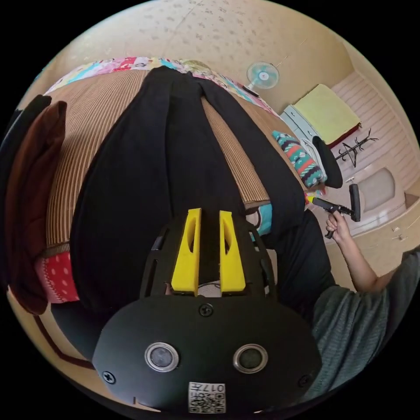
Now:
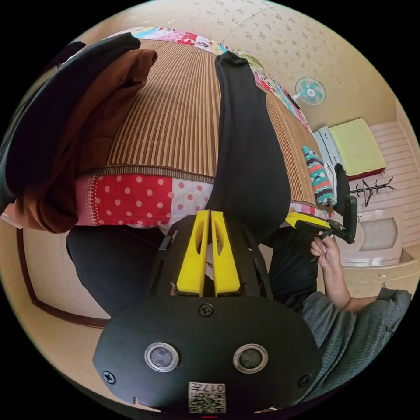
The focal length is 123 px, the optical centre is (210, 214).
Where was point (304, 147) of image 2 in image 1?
[274, 132]
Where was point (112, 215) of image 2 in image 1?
[68, 293]
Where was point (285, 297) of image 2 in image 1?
[302, 307]
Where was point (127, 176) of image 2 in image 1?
[62, 255]
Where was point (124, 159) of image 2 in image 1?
[56, 237]
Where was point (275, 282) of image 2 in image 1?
[287, 291]
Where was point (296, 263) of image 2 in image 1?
[305, 262]
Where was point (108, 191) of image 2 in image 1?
[55, 274]
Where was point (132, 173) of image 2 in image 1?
[64, 252]
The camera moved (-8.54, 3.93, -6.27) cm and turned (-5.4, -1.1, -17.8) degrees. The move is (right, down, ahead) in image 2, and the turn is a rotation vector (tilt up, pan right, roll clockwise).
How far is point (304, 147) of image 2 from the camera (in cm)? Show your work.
Match in image 1: (274, 132)
Lens distortion: too large to triangulate
Depth ≈ 59.1 cm
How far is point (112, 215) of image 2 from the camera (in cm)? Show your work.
Match in image 1: (68, 293)
Lens distortion: too large to triangulate
Depth ≈ 15.2 cm
